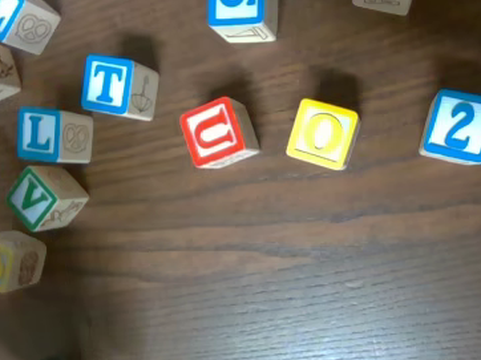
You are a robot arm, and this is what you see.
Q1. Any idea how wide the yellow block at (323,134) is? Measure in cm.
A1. 3.1

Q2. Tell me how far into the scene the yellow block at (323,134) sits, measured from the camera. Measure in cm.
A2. 21.6

